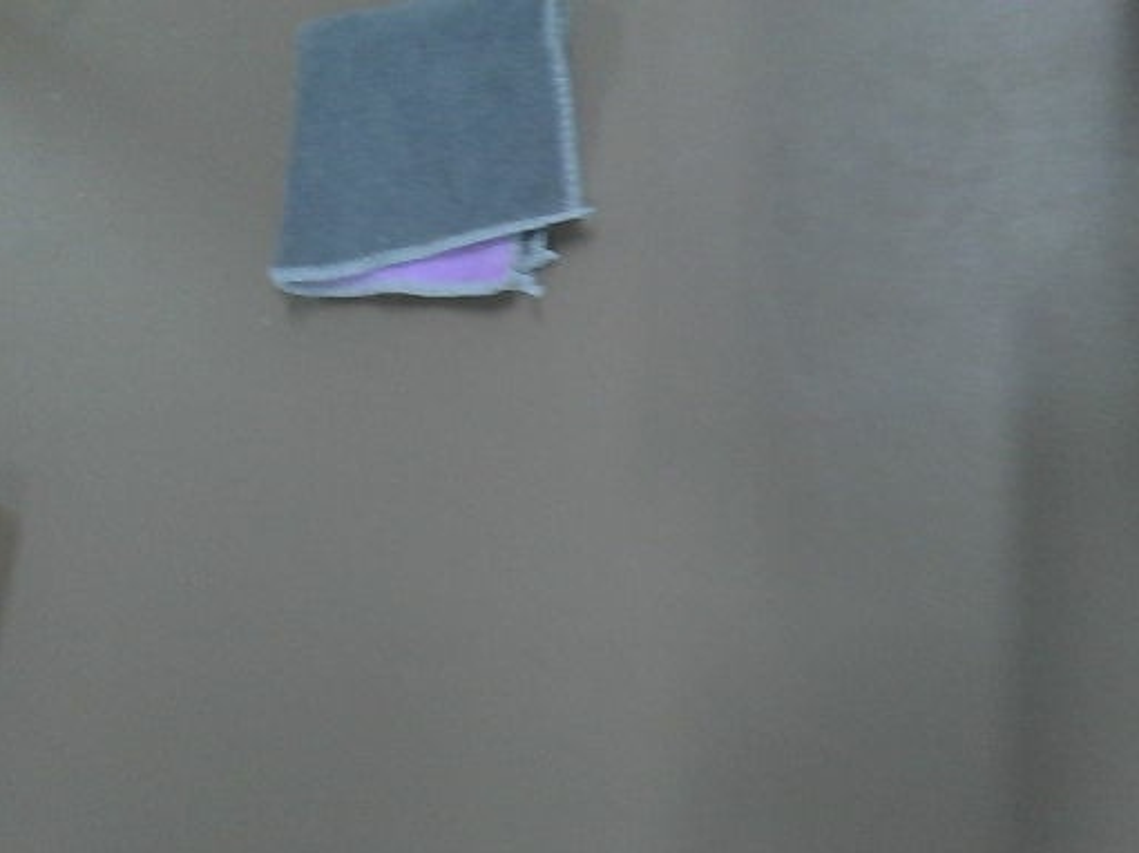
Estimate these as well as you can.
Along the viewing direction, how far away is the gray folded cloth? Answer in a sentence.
The gray folded cloth is at a depth of 421 mm.
